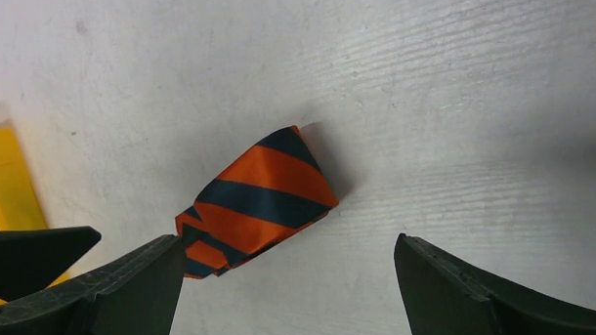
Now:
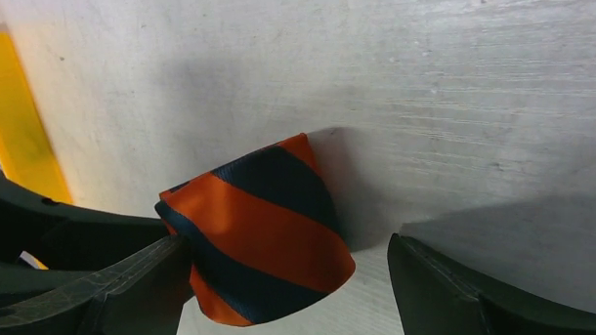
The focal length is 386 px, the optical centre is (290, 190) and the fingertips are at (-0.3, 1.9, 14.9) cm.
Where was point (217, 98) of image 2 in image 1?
[220, 120]
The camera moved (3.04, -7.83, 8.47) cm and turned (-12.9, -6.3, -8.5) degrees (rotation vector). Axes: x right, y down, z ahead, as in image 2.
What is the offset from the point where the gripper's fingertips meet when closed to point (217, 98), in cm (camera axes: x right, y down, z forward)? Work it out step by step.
In image 1: (220, 120)
Lens distortion: small
Corrected for the turn = (220, 120) rotated by (12.9, 6.3, 8.5) degrees = (278, 19)
Disparity in y = 19 - 98 = -79 px
Pixels from centre = 19 - 190 = -171 px
Depth = (focal length · move down - pixels from centre · move ahead) / disparity = (386 · (-7.83) - (-171) · 8.47) / (-79) = (-3022.38 - (-1448.37)) / (-79) = -1574.01 / (-79) = 19.9 cm
Right of the camera = (x - centre x) · depth / focal length = (217 - 290) · 19.9 / 386 = -3.8 cm
Down from the camera = (y - centre y) · depth / focal length = (98 - 190) · 19.9 / 386 = -4.7 cm
Offset = (right, down, depth) - fingertips = (-3.8, -4.7, 19.9) - (-0.3, 1.9, 14.9) = (-3.5, -6.6, 5.0) cm
Would the fingertips close on that exact spot? no
